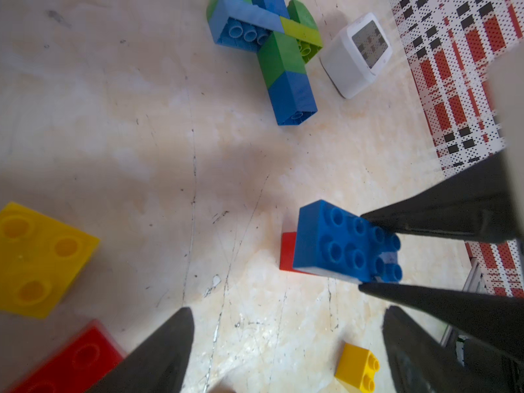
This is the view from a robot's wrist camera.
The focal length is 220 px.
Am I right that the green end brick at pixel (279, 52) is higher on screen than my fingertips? yes
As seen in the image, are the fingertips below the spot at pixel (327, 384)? no
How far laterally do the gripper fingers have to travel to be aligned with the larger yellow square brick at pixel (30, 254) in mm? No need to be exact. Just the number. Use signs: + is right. -98
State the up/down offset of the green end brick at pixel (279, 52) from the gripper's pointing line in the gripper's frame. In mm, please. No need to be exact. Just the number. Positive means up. +106
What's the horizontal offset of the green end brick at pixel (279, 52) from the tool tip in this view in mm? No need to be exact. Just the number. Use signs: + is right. -8
